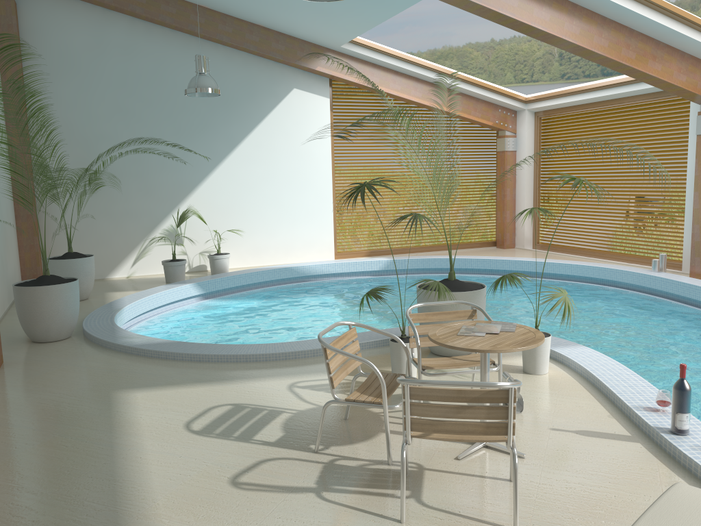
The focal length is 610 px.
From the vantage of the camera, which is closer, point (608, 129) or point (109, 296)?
point (109, 296)

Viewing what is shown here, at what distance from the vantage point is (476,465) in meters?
3.57

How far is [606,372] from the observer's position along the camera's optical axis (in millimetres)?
4915

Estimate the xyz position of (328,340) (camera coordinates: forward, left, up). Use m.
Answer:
(6.09, 0.22, -0.78)

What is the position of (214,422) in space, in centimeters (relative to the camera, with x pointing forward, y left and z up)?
(430, 96, -113)

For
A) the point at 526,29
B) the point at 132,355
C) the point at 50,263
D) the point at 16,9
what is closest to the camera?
the point at 132,355

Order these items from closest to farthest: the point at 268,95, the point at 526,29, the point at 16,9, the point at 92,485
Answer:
the point at 92,485 → the point at 526,29 → the point at 16,9 → the point at 268,95

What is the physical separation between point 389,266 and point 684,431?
844 cm

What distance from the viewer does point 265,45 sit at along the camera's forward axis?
11.2 meters

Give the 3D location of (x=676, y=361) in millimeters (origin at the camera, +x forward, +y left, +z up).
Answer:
(6227, -3346, -1008)

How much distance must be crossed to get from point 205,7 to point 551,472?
992 cm

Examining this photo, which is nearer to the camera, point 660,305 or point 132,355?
point 132,355

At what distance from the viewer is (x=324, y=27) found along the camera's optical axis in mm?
10478

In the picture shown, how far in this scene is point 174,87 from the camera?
11.0m

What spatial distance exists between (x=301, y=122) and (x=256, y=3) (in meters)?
2.54

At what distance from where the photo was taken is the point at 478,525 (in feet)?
9.69

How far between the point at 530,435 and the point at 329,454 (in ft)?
4.34

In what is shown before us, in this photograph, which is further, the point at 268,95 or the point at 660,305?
the point at 268,95

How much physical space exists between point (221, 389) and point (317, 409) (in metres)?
0.96

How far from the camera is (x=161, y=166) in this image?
36.2ft

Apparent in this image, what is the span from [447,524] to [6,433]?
312 cm

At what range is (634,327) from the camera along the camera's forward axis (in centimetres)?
763

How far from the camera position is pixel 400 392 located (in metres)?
4.80
